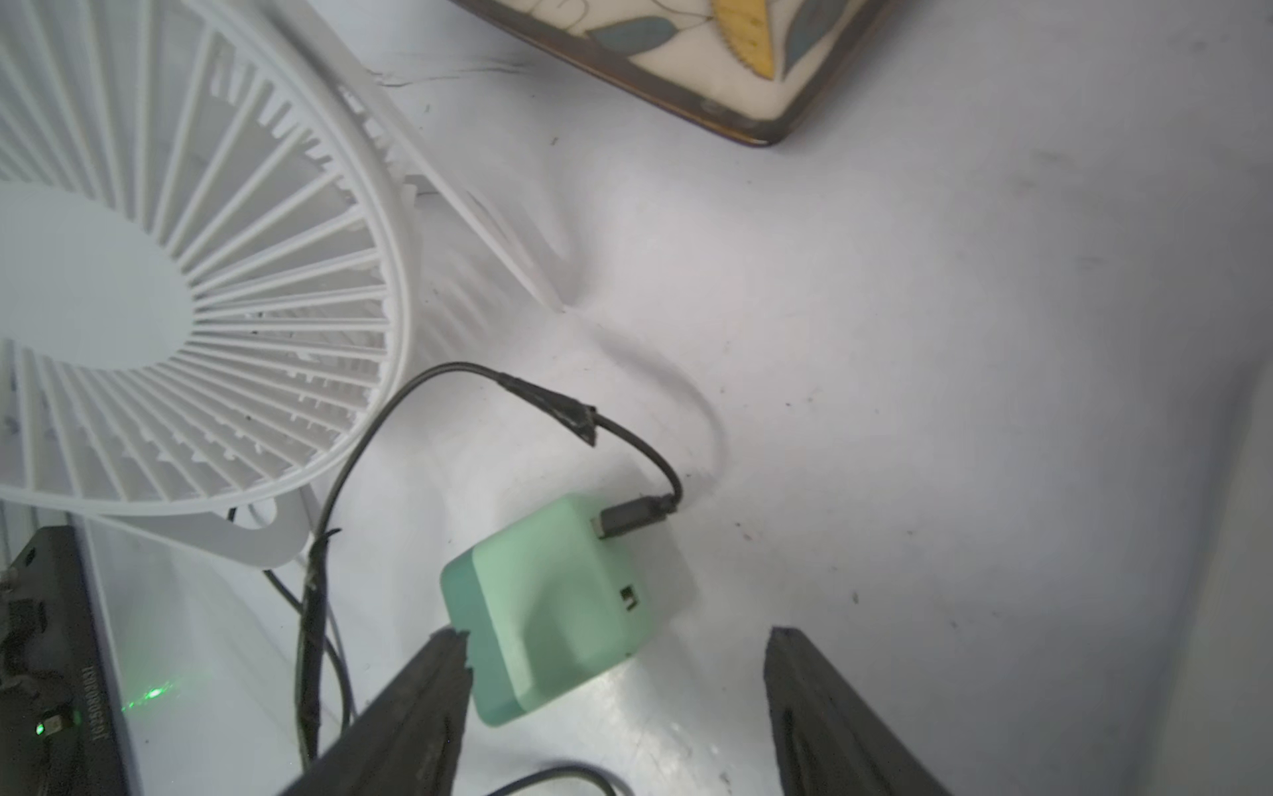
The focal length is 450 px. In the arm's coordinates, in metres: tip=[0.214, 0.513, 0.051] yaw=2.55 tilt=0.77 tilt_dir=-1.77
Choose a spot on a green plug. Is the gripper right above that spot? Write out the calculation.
Green plug: at (551, 606)
Where the gripper would land: (638, 644)
Offset right in the image ≈ -0.020 m
Offset up in the image ≈ 0.007 m
Image right, in the arm's axes = (cos(yaw), sin(yaw)) = (cos(2.55), sin(2.55)) = (-0.830, 0.558)
Image up, in the arm's axes = (-sin(yaw), cos(yaw)) = (-0.558, -0.830)
Move = offset right · image right + offset up · image up = -0.020 · (-0.830, 0.558) + 0.007 · (-0.558, -0.830) = (0.013, -0.017) m
New position = tip + move = (0.214, 0.513) + (0.013, -0.017) = (0.227, 0.496) m
Distance to move = √(0.013² + (-0.017)²) = 0.021 m
Lined up (within 0.02 m)? 0.021 ≥ 0.02, so no
